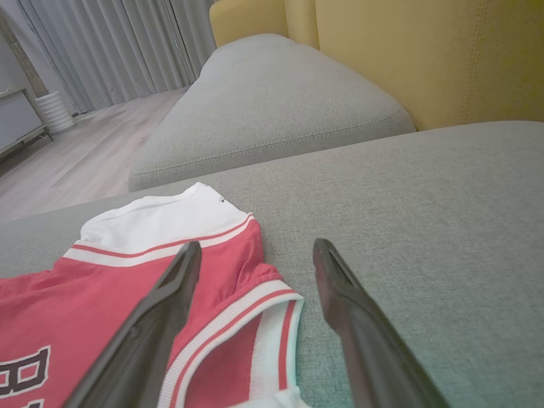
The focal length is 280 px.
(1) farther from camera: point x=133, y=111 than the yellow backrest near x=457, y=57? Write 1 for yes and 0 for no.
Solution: 1
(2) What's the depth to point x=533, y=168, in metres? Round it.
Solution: 0.23 m
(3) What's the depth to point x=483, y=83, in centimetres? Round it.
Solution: 42 cm
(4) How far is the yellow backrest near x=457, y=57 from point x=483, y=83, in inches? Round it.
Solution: 2 in
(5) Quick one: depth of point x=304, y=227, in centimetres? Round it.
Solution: 21 cm
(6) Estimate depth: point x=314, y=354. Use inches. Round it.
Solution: 5 in
